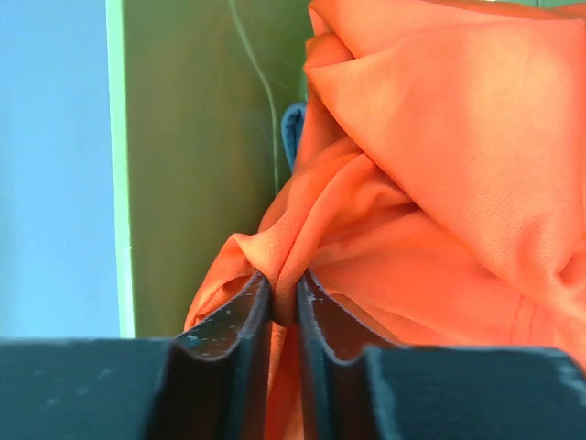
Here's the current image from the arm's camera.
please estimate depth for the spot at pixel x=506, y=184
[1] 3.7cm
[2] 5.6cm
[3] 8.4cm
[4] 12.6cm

[4] 12.6cm

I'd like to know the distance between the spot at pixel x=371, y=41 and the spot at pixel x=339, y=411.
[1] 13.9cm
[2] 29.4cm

[1] 13.9cm

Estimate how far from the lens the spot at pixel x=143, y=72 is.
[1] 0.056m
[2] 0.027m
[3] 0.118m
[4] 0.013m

[3] 0.118m

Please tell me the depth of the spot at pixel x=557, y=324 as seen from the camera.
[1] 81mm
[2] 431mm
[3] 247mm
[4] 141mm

[4] 141mm

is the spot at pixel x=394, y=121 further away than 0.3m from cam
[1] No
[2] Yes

[1] No

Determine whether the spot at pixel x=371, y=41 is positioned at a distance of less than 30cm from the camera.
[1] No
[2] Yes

[2] Yes

